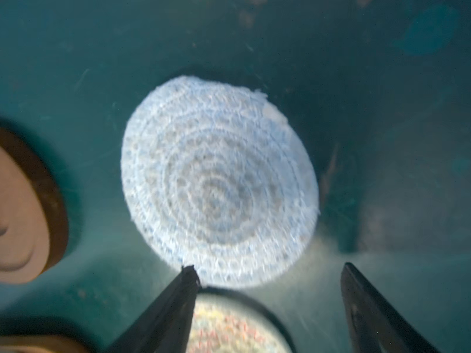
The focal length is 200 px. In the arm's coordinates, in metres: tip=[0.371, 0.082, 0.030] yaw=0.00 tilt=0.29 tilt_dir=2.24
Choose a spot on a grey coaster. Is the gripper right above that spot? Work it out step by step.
Grey coaster: pixel (218, 177)
Spot straight below the gripper: (267, 254)
Gap right in the image ≈ -0.023 m
Gap up in the image ≈ 0.043 m
Image right, in the arm's axes = (cos(yaw), sin(yaw)) = (cos(0.00), sin(0.00)) = (1.000, 0.000)
Image up, in the arm's axes = (-sin(yaw), cos(yaw)) = (0.000, 1.000)
Move = gap right * image right + gap up * image up = -0.023 * (1.000, 0.000) + 0.043 * (0.000, 1.000) = (-0.023, 0.043) m
New position = tip + move = (0.371, 0.082) + (-0.023, 0.043) = (0.348, 0.125) m
Distance to move = sqrt((-0.023)^2 + 0.043^2) = 0.049 m
Lined up (within 0.02 m)? 0.049 >= 0.02, so no
